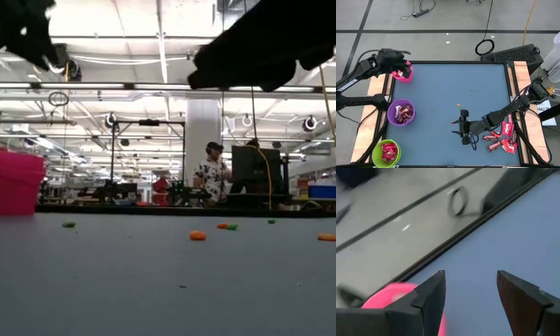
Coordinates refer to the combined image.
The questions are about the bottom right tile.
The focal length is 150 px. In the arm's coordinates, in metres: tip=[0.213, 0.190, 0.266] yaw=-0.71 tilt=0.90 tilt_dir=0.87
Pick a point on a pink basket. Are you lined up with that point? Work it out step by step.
Pink basket: at (390, 296)
Going straight down, the gripper lands at: (465, 325)
Gap right in the picture: about -0.139 m
Gap up in the picture: about 0.037 m
Picture right, in the arm's axes = (cos(yaw), sin(yaw)) = (cos(-0.71), sin(-0.71)) = (0.758, -0.652)
Picture up, in the arm's axes = (-sin(yaw), cos(yaw)) = (0.652, 0.758)
Move = gap right * picture right + gap up * picture up = -0.139 * (0.758, -0.652) + 0.037 * (0.652, 0.758) = (-0.081, 0.119) m
Goal = tip + move = (0.213, 0.190) + (-0.081, 0.119) = (0.132, 0.309) m
Length of the move = sqrt((-0.081)^2 + 0.119^2) = 0.144 m
Lined up (within 0.02 m)? 0.144 >= 0.02, so no
